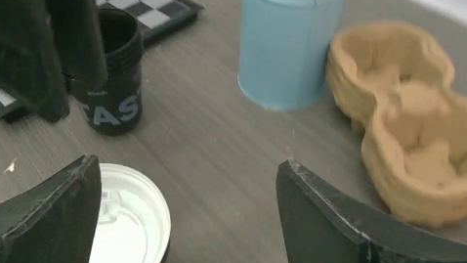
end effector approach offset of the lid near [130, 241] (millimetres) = 26
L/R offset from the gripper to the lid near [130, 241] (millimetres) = 37 left
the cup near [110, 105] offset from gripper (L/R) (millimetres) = 81 left
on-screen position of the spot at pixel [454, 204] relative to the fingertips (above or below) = below
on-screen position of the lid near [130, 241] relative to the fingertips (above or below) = below
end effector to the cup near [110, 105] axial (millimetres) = 197
